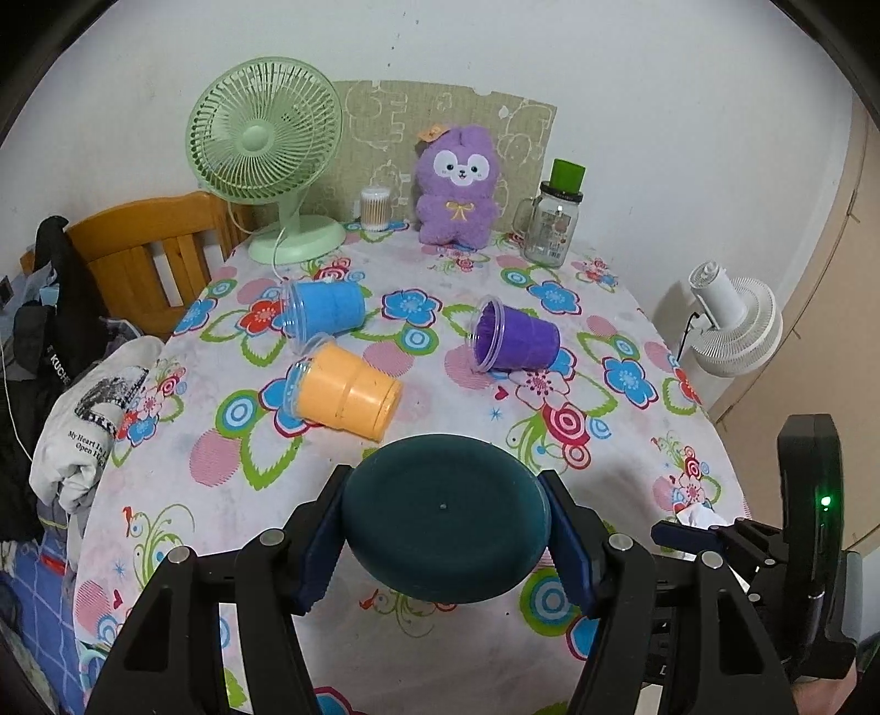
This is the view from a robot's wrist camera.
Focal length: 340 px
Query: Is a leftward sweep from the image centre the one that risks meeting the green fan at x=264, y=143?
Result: yes
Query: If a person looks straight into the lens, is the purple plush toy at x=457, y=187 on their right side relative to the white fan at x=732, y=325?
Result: yes
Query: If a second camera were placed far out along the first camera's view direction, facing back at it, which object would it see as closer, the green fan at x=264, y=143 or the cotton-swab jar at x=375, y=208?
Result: the cotton-swab jar
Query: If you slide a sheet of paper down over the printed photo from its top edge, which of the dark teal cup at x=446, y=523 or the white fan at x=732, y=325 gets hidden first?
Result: the white fan
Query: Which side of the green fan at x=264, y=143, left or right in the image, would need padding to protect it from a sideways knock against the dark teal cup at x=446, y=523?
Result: right
